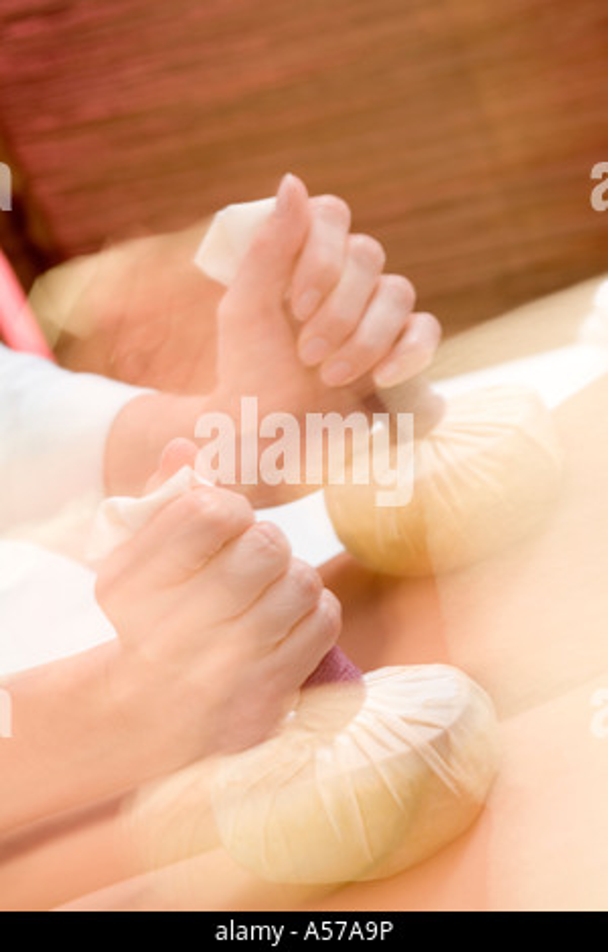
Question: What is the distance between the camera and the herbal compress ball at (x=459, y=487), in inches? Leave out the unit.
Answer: 25.6

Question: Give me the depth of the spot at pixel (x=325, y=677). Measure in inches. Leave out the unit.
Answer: 21.6

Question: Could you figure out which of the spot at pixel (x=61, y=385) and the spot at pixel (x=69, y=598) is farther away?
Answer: spot at pixel (x=61, y=385)

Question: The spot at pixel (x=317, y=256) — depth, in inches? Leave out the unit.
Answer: 25.7

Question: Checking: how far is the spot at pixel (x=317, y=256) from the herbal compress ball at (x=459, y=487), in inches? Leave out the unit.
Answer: 4.2

